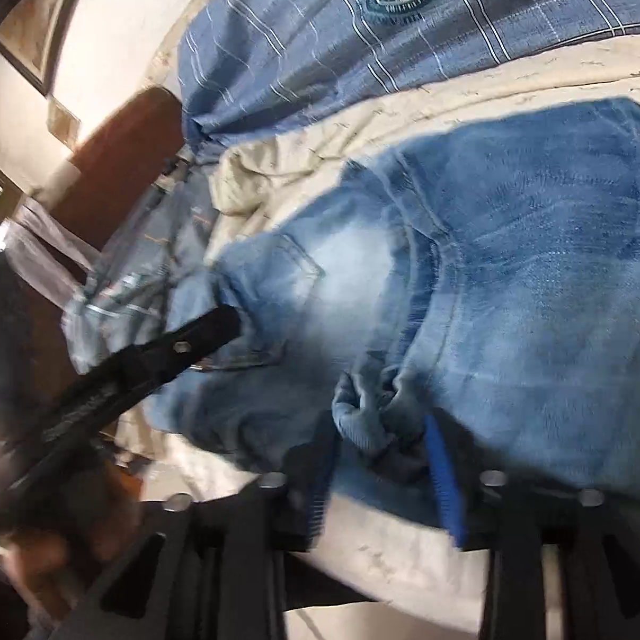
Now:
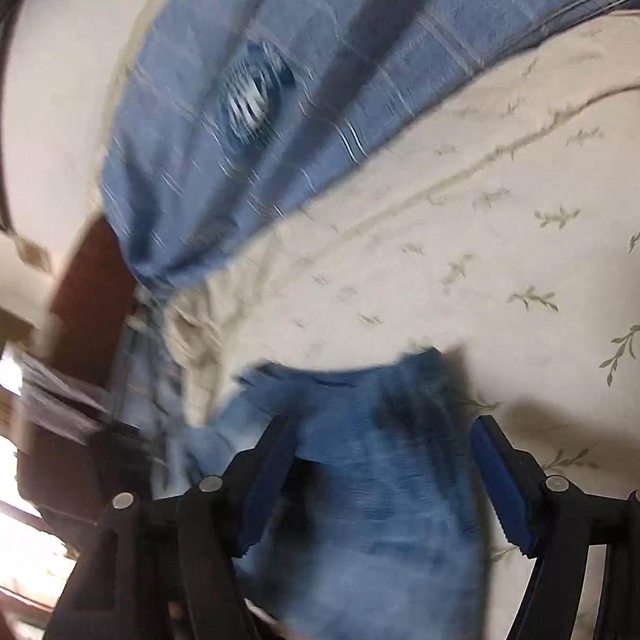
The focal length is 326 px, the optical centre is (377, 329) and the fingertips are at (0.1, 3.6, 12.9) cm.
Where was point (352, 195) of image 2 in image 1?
[489, 77]
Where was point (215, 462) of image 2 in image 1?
[263, 271]
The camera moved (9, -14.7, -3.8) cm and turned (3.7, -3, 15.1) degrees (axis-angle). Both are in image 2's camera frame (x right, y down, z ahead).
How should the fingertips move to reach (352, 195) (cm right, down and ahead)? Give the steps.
Match in image 1: (489, 77)
Lens distortion: too large to triangulate
Depth by eye ≈ 31.3 cm
Right of the camera ≈ -2.6 cm
Down from the camera ≈ -13.7 cm
From the fingertips = (right, down, depth) - fingertips = (-2.6, -13.7, 31.3) - (0.1, 3.6, 12.9) = (-2.7, -17.3, 18.4) cm
Between the fingers? no
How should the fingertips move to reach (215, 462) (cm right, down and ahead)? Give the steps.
Match in image 1: (263, 271)
Lens distortion: too large to triangulate
Depth by eye ≈ 28.7 cm
Right of the camera ≈ -16.8 cm
Down from the camera ≈ 13.8 cm
From the fingertips = (right, down, depth) - fingertips = (-16.8, 13.8, 28.7) - (0.1, 3.6, 12.9) = (-16.9, 10.2, 15.8) cm
Between the fingers? no
